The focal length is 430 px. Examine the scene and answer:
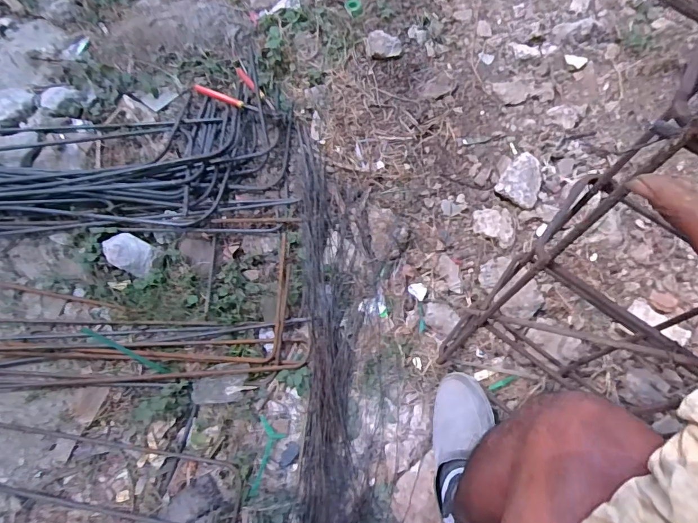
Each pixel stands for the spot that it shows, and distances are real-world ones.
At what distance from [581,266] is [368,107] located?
584 millimetres

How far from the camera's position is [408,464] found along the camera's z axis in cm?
74.6

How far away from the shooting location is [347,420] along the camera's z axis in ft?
2.53

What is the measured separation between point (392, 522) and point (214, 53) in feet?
3.64

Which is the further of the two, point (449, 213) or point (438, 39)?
point (438, 39)

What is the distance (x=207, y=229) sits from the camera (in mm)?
893

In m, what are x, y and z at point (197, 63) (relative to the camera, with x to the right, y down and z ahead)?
(-0.380, -0.497, 1.074)

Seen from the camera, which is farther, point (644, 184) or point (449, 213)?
point (449, 213)

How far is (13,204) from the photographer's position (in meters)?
0.92

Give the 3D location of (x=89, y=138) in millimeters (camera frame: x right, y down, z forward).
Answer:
(-597, -285, 988)

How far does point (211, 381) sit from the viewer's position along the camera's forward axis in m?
0.81

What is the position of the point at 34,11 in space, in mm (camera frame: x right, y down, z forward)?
(-883, -701, 1202)

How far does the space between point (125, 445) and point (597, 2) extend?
4.777 feet

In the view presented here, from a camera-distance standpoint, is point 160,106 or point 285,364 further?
point 160,106

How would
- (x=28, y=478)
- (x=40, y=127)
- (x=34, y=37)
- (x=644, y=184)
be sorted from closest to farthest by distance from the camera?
(x=644, y=184) → (x=28, y=478) → (x=40, y=127) → (x=34, y=37)

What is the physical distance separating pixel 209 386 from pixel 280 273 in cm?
24.8

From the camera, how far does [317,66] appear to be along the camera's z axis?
1057mm

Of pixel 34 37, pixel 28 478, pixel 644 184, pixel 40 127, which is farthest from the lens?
pixel 34 37

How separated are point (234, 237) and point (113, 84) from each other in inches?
20.86

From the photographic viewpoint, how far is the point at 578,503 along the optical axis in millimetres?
291

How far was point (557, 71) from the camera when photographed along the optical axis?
3.335 feet

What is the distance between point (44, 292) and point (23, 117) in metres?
0.49

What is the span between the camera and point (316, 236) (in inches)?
33.14
